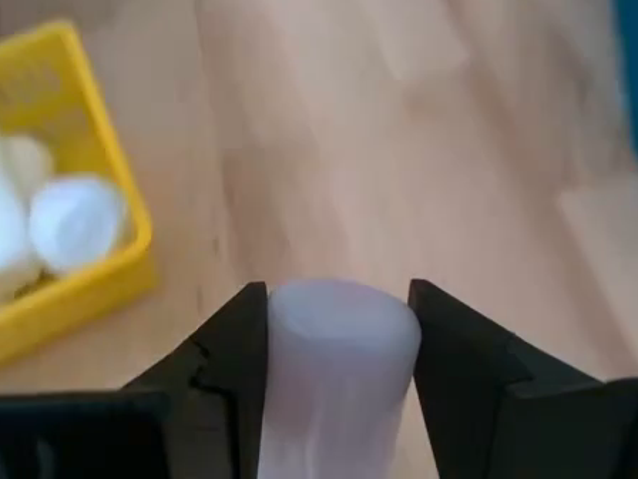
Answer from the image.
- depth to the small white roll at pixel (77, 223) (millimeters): 147
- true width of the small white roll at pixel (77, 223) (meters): 0.03
